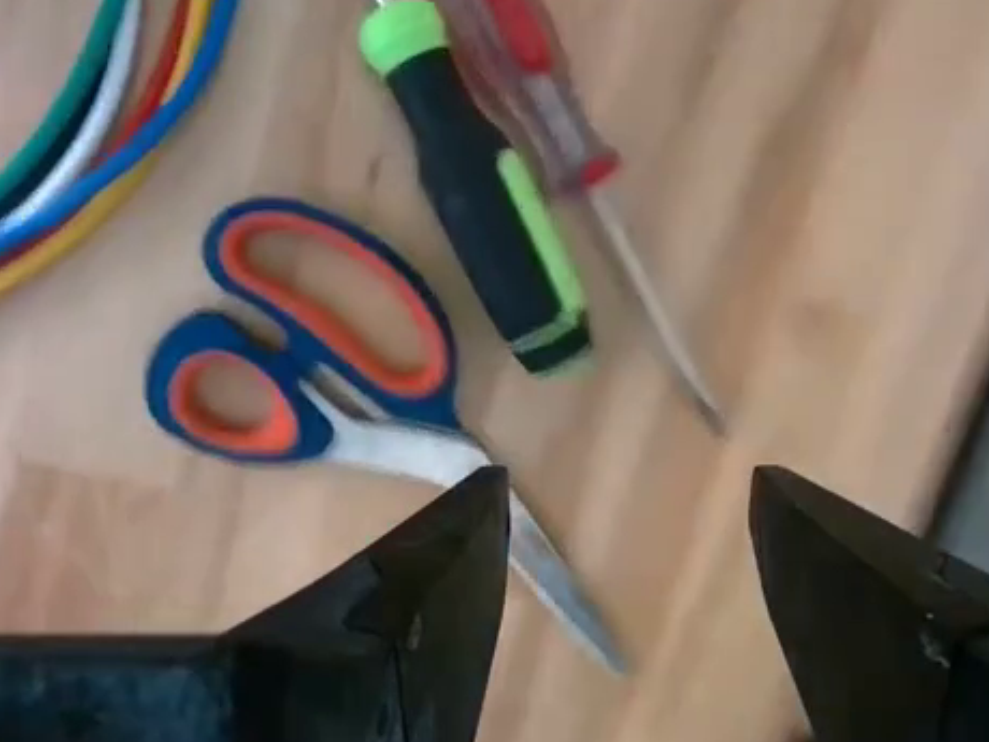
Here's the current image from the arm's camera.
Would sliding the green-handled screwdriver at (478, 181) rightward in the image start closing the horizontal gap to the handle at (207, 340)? no
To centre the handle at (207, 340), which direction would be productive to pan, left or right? left
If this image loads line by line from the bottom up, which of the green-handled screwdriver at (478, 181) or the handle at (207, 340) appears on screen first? the handle
